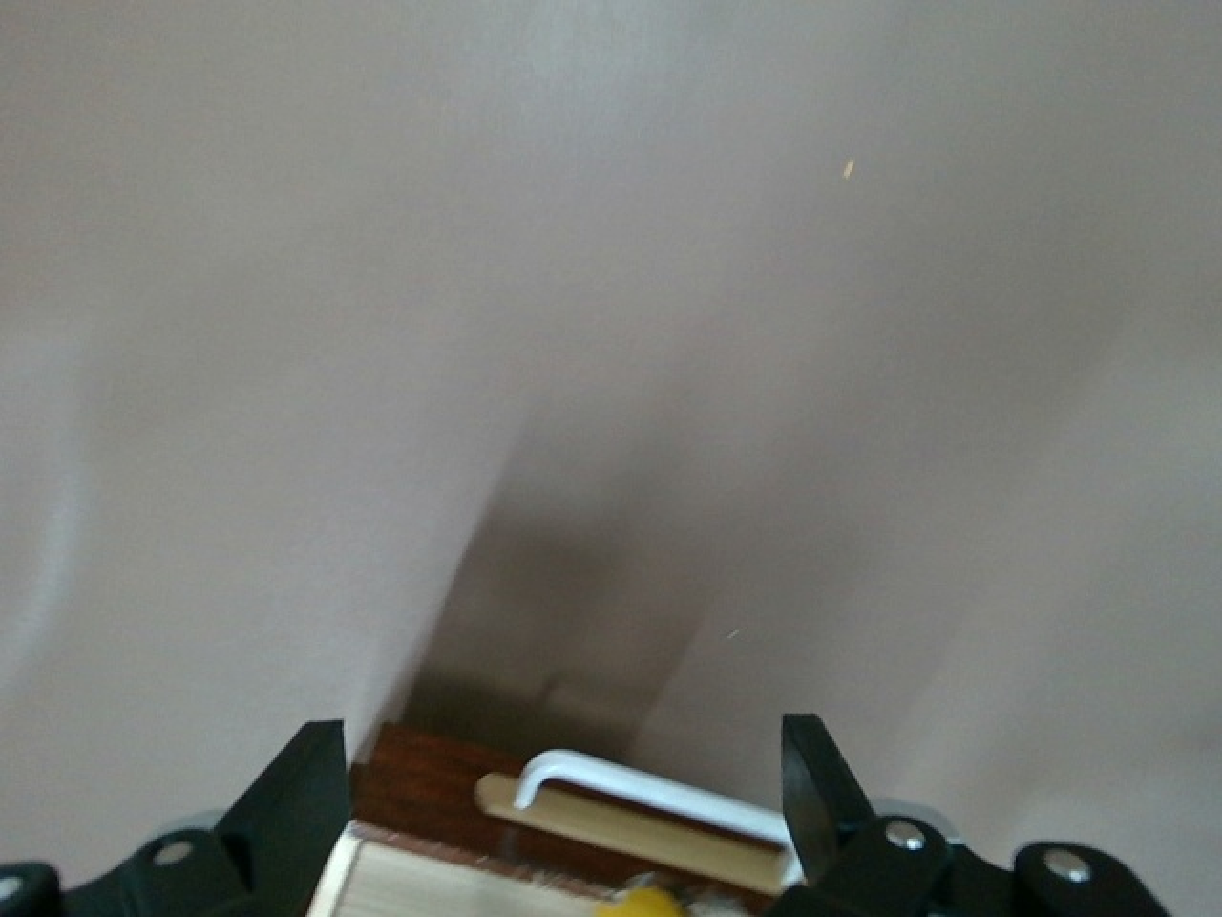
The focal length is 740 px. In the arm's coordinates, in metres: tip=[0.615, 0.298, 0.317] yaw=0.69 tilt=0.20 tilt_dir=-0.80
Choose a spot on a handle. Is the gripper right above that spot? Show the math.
Handle: pixel (650, 788)
Going straight down, the gripper lands at: (584, 396)
Error right in the image ≈ 0.033 m
Error up in the image ≈ -0.179 m
Image right, in the arm's axes = (cos(yaw), sin(yaw)) = (cos(0.69), sin(0.69)) = (0.771, 0.637)
Image up, in the arm's axes = (-sin(yaw), cos(yaw)) = (-0.637, 0.771)
Move = error right · image right + error up · image up = 0.033 · (0.771, 0.637) + (-0.179) · (-0.637, 0.771) = (0.139, -0.117) m
Goal = tip + move = (0.615, 0.298) + (0.139, -0.117) = (0.754, 0.181) m
Length of the move = √(0.139² + (-0.117)²) = 0.182 m
Lined up (within 0.02 m)? 0.182 ≥ 0.02, so no
